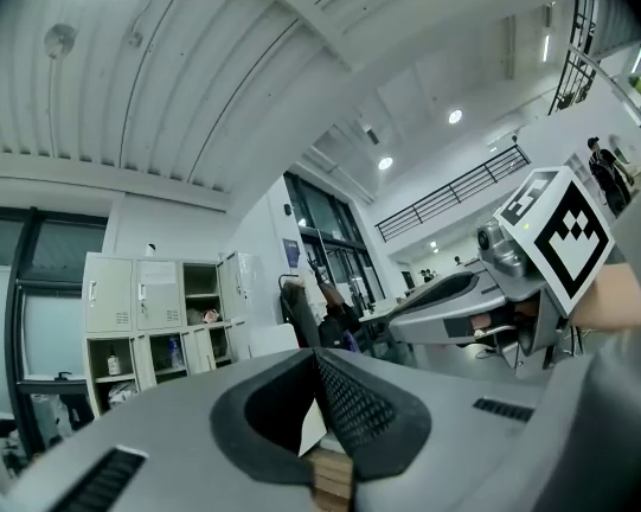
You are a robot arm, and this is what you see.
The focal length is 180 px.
In the real scene, pixel x=279, y=241 and the lockers at pixel x=161, y=318 are separated by 1.90 meters, point to point.
Looking through the camera, the lockers at pixel x=161, y=318 is about 0.82 meters away.
The distance from the camera to pixel x=350, y=334 is 1.83 meters.
Pixel x=370, y=146 has a depth from the camera of 5.18 meters.
The depth of pixel x=283, y=200 is 3.12 meters.
The direct distance between pixel x=350, y=334 and pixel x=370, y=146 works out to 5.64 meters.
